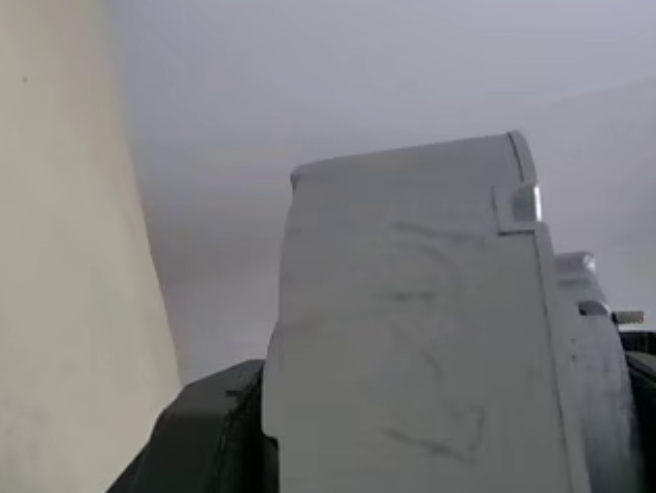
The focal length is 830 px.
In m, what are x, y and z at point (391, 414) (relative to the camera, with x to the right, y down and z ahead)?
(0.006, 0.016, 0.079)

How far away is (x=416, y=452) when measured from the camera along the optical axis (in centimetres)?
7.6

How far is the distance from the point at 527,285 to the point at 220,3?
81.3cm

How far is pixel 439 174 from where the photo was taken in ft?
0.352

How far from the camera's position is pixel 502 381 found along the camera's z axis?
0.079 metres

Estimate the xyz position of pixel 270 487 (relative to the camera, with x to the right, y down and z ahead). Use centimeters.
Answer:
(-0.5, 2.3, 7.7)

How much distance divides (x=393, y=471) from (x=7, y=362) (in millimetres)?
285

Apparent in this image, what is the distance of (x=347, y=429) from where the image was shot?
0.078 m

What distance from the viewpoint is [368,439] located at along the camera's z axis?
77 mm

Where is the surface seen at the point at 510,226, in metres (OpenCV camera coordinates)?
(0.021, -0.002, 0.095)

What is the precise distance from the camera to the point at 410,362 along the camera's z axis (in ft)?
0.271

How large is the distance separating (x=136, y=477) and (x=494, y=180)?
5.7 cm

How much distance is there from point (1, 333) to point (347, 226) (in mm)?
268

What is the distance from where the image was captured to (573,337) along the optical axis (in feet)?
0.301

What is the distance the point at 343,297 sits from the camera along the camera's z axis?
0.091m

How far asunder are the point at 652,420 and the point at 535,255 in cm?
2.1

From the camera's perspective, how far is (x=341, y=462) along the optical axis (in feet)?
0.248
